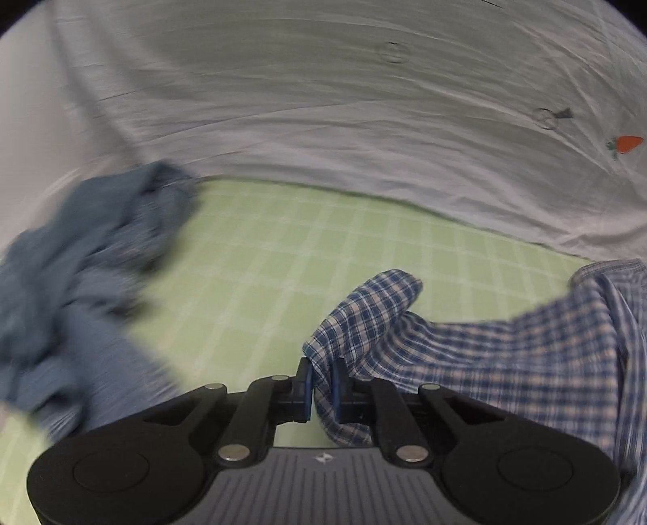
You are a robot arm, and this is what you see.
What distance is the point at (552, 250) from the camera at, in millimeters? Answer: The camera is 312 millimeters from the point at (552, 250).
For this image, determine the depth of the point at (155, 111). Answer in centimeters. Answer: It's about 35.1 centimeters away.
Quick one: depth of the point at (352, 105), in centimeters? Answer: The camera is 31.5 centimeters from the point at (352, 105).
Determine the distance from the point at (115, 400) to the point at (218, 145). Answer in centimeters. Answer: That's roughly 36.3 centimeters.
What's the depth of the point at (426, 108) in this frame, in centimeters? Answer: The depth is 29.3 centimeters.
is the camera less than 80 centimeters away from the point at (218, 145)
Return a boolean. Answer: True
